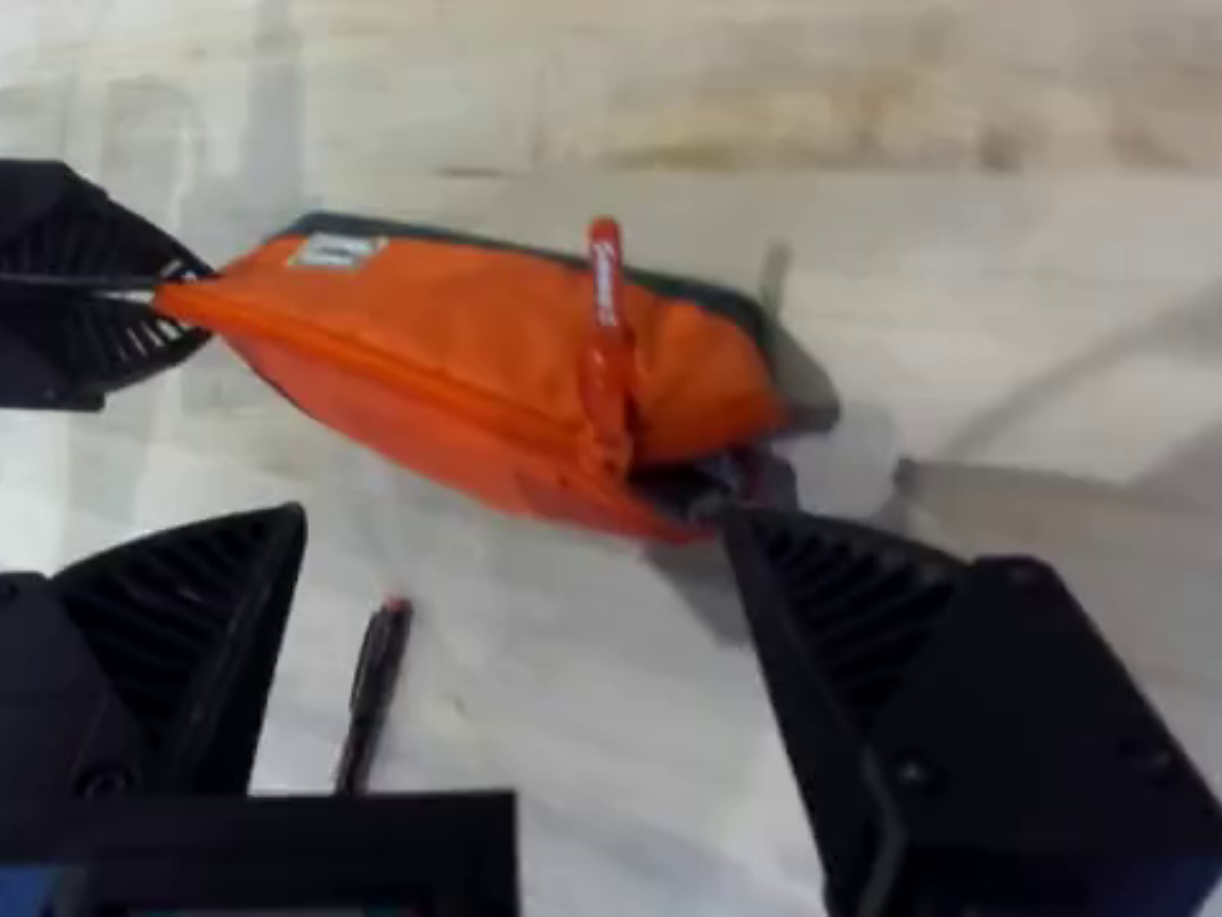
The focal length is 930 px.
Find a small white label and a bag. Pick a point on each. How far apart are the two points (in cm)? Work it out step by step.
Small white label: at (342, 253), depth ≈ 34.2 cm
Bag: at (546, 373), depth ≈ 26.8 cm
Gap across the image ≈ 8.7 cm
Depth gap = 34.2 − 26.8 = 7.4 cm
Straight-line distance = √(gap across the image² + depth gap²) = √(8.7² + 7.4²) = 11.4 cm
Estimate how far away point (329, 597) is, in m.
0.418
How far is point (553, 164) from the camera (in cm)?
34.9
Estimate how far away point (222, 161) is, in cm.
44.3
